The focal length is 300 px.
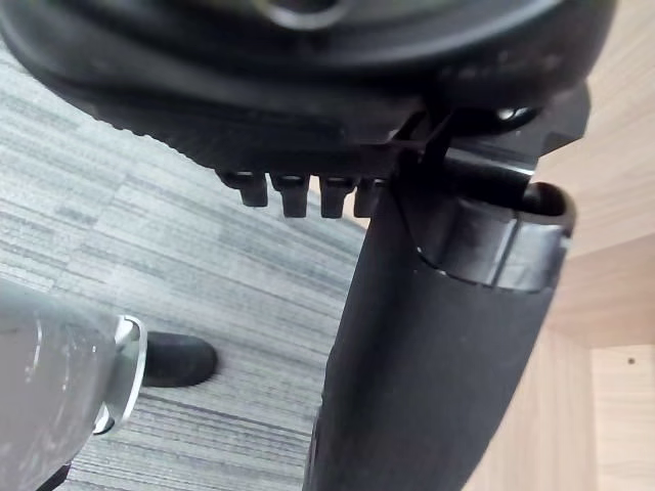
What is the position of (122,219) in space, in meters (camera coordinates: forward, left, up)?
(0.480, 0.341, 0.066)

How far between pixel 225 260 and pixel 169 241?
0.294ft

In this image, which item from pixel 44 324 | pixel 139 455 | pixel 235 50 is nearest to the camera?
pixel 235 50

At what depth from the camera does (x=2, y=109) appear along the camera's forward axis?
45.9 cm

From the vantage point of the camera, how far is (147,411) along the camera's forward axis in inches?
16.53

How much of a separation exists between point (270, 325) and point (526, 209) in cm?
50.3

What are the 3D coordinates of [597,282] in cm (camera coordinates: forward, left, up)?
(44.8, -37.5, -3.1)

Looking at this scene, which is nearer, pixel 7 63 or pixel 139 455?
pixel 139 455

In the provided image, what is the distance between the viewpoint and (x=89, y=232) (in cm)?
45.8

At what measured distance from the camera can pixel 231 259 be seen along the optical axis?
0.525 m

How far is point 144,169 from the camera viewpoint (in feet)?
1.695

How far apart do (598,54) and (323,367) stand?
531mm

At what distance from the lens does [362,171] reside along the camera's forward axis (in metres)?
0.089

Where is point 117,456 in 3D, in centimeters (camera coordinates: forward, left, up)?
(39.3, 28.7, -25.1)

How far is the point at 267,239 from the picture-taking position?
0.559 metres

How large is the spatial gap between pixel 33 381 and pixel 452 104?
0.149 metres

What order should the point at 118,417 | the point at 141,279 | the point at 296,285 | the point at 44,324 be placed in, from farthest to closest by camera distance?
the point at 296,285 → the point at 141,279 → the point at 118,417 → the point at 44,324

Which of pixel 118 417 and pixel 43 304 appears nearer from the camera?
pixel 43 304

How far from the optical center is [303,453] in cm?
47.6

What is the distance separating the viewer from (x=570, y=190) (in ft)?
1.165

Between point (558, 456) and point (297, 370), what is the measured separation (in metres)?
0.524

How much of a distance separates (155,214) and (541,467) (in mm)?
810

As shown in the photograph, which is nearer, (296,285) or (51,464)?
(51,464)
